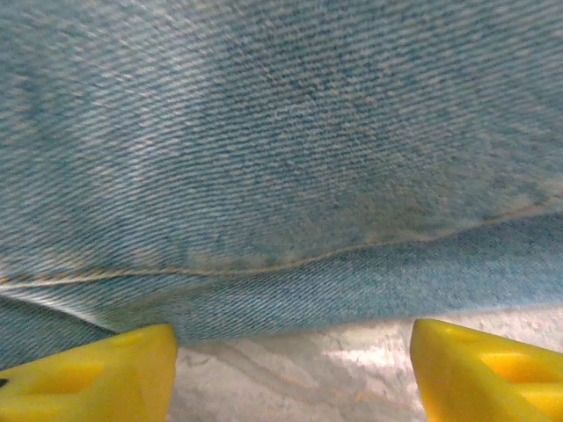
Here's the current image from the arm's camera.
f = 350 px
Note to self: check how much farther point (275, 351) is from the camera than point (268, 252).
Answer: approx. 3.8 centimeters
I need the actual distance from point (275, 351) to point (257, 262), not the on-screen one.
Answer: approx. 5.3 centimeters
How far apart, point to point, are point (102, 385) and point (447, 303)?
Answer: approx. 10.2 centimeters
